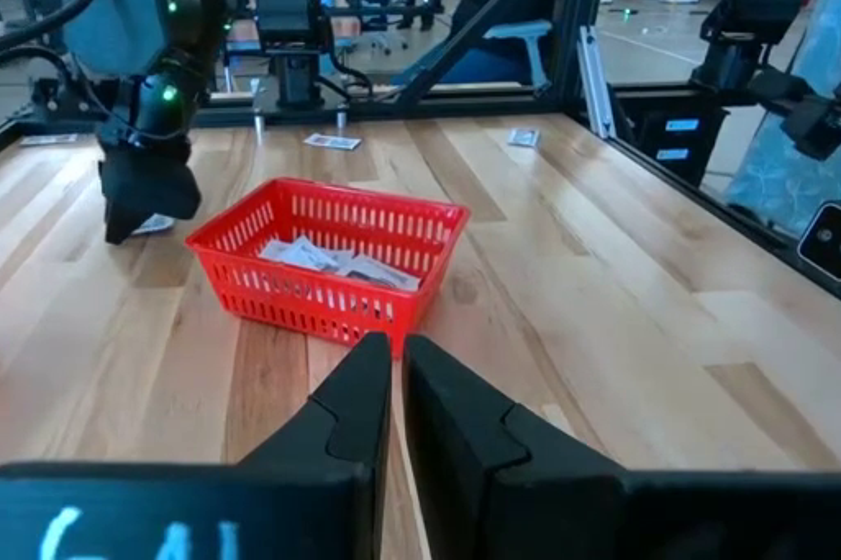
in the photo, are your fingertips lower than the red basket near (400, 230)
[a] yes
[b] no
a
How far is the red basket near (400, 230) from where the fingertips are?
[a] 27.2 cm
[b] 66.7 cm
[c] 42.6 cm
a
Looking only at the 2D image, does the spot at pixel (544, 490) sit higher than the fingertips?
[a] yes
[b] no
b
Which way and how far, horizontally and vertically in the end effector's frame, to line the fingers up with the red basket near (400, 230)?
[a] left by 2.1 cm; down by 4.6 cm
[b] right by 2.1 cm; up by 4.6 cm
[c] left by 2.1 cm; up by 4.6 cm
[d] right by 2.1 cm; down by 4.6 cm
d
